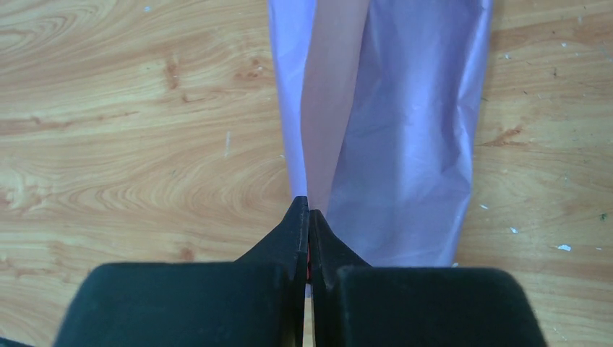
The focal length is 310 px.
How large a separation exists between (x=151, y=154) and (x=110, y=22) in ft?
0.52

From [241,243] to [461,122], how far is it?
0.19 metres

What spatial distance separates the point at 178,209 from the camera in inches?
11.08

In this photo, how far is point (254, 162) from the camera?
10.06 inches

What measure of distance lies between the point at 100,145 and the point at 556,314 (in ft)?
1.33

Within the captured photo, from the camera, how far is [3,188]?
384mm

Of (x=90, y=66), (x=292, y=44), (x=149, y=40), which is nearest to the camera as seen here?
(x=292, y=44)

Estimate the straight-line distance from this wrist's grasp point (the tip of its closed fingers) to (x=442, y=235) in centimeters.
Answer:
9.8

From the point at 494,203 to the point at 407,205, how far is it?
0.171ft

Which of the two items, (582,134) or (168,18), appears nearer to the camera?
(582,134)

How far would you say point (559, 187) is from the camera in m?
0.18

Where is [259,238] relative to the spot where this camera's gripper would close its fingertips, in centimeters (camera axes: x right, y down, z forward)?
(-4.1, 3.1, 10.1)

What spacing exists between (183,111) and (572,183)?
297mm

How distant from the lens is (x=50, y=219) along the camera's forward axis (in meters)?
0.35

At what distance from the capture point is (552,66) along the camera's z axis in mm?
185

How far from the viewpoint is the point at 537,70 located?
18.8cm

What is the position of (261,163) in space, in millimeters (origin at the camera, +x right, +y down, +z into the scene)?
(-41, -11, 253)

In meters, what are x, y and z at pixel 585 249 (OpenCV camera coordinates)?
(0.155, 0.041, 0.174)

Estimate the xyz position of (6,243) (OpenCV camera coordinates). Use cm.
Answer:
(-37.1, 8.1, 37.5)

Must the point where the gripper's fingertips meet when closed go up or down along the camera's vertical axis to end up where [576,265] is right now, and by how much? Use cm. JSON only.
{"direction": "down", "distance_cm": 3.2}

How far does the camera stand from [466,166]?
0.633 feet

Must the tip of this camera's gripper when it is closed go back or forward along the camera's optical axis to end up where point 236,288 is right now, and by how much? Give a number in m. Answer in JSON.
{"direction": "back", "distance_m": 0.117}

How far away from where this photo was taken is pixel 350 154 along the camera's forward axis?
21.5cm

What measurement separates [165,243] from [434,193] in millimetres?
234

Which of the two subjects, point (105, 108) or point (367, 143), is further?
point (105, 108)

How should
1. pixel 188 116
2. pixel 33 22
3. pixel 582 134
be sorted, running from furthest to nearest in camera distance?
pixel 33 22, pixel 188 116, pixel 582 134

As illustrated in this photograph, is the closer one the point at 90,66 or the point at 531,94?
the point at 531,94
